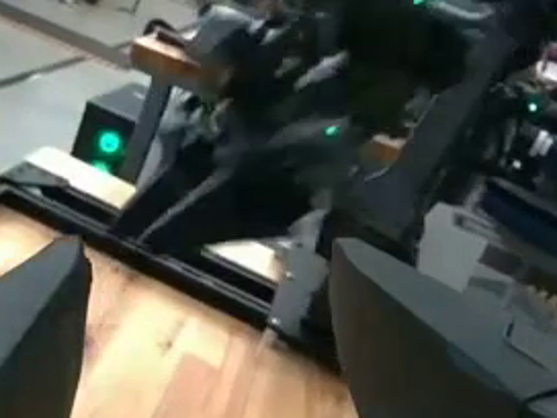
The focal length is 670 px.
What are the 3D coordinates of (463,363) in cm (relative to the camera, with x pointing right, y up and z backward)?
(1.8, -1.5, -7.2)

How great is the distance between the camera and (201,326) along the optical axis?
635 mm

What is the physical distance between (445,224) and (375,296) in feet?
5.277

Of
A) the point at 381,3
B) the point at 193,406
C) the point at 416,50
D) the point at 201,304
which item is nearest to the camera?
the point at 381,3

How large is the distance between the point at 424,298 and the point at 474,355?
14 mm

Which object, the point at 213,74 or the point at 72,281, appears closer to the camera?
the point at 72,281

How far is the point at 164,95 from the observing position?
172.5 centimetres

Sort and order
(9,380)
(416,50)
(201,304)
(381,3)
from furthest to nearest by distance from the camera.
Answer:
(201,304)
(416,50)
(381,3)
(9,380)

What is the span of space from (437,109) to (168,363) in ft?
1.062

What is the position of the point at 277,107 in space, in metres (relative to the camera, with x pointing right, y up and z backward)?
(-0.002, 0.057, -0.373)

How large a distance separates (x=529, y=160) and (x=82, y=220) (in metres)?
1.246

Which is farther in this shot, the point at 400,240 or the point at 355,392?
the point at 400,240

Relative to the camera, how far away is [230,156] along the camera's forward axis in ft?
1.133

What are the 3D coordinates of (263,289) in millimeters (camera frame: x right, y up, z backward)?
(-20, -84, -715)

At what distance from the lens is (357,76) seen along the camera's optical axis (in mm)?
389

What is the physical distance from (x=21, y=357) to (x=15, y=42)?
4495mm

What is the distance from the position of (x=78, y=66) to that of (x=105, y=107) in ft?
6.971

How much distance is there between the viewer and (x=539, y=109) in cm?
168.3

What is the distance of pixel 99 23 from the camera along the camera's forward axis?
5076 mm

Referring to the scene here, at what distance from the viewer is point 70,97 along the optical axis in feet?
11.751

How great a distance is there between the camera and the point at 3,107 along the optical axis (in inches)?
121.25

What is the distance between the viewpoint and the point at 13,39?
13.454 feet

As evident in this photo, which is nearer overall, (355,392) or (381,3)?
(355,392)
